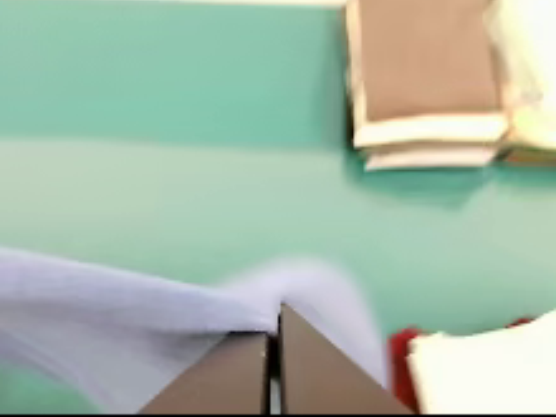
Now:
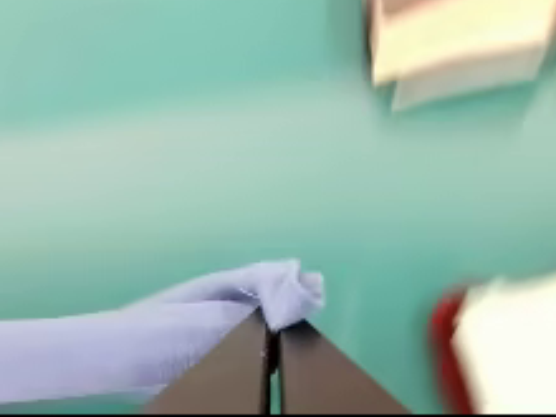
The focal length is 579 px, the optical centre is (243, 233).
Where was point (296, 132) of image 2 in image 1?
[281, 182]
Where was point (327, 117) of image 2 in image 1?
[309, 173]
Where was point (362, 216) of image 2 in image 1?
[333, 262]
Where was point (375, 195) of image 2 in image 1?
[345, 246]
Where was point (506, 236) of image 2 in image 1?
[454, 295]
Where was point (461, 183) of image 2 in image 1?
[419, 245]
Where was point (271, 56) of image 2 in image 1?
[265, 113]
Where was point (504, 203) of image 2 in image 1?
[454, 267]
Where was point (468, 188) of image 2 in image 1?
[425, 250]
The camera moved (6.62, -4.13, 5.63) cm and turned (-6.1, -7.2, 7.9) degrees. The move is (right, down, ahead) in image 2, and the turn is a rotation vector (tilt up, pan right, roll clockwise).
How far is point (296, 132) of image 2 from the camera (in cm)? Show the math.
In image 1: (281, 182)
Lens distortion: small
Without the rotation = (281, 182) rotated by (6.1, 7.2, -7.9) degrees = (344, 108)
Shift in x = 344 - 296 = 48 px
Pixels from centre = 344 - 243 = 101 px
Depth = (focal length · move right - pixels from centre · move ahead) / shift = (579 · 6.62 - 101 · 5.63) / 48 = (3832.98 - 568.63) / 48 = 3264.35 / 48 = 68.0 cm
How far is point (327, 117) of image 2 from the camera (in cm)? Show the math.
In image 1: (309, 173)
Lens distortion: small
Without the rotation = (309, 173) rotated by (6.1, 7.2, -7.9) degrees = (372, 94)
Shift in x = 372 - 327 = 45 px
Pixels from centre = 372 - 243 = 129 px
Depth = (focal length · move right - pixels from centre · move ahead) / shift = (579 · 6.62 - 129 · 5.63) / 45 = (3832.98 - 726.27) / 45 = 3106.71 / 45 = 69.0 cm
